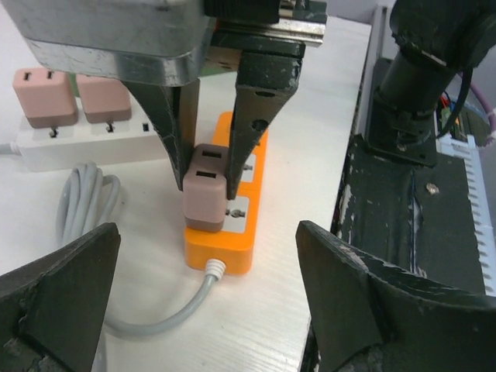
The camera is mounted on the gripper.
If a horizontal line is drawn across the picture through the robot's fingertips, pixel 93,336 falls below it.
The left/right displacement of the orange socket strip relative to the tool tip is 1 centimetre to the right.
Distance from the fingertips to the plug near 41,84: 21 centimetres.
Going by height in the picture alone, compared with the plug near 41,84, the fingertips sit lower.
